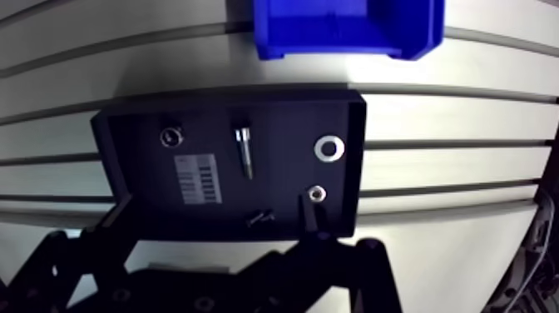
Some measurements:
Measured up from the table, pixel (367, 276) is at 0.168 meters.
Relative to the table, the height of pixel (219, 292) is 0.180 meters.
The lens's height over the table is 0.236 meters.
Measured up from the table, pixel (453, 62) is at 0.000 meters.
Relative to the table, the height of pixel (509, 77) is 0.000 meters.
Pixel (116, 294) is 0.185 meters above the table.
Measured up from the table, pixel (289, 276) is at 0.170 meters.
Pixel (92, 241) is 0.150 meters above the table.
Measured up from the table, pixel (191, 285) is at 0.173 meters.
